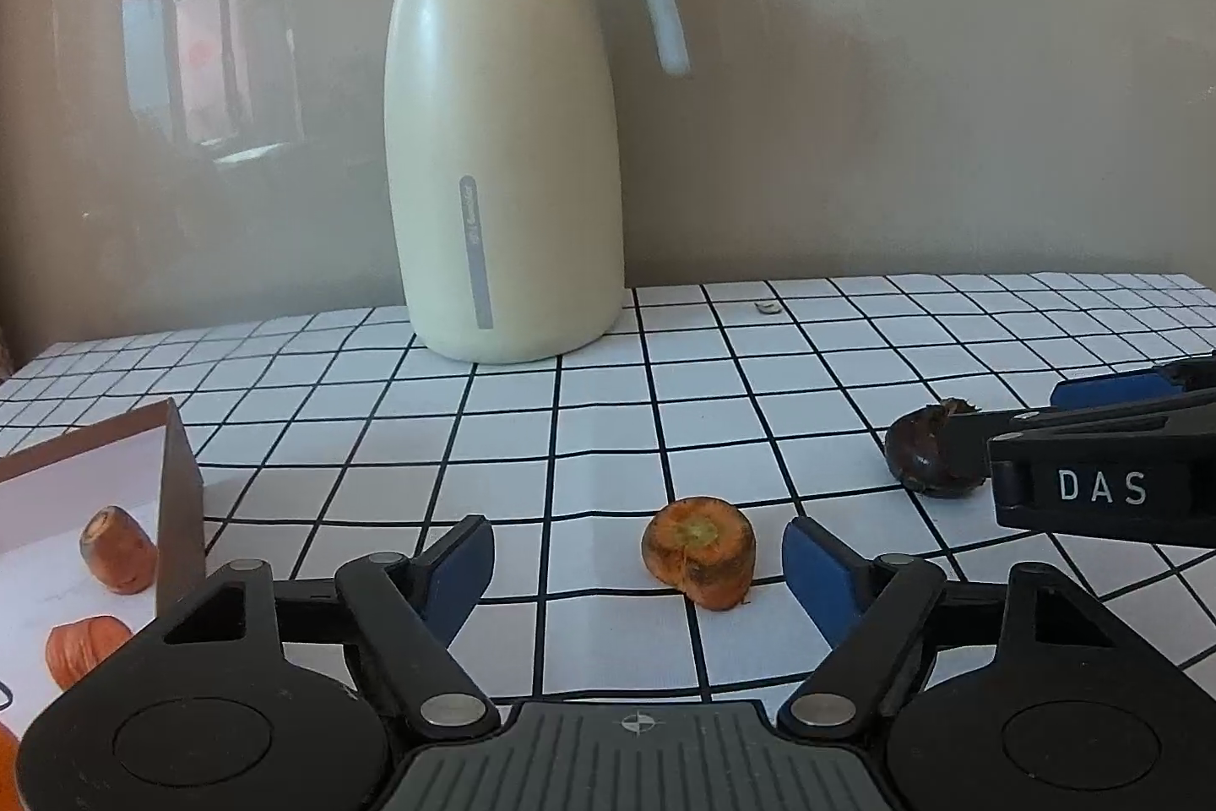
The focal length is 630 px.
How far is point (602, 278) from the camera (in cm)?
35.3
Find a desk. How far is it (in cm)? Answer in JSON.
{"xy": [606, 435], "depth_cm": 28.1}
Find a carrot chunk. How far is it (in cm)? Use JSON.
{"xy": [701, 553], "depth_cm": 18.4}
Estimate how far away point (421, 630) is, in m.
0.076
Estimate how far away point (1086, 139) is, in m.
0.429
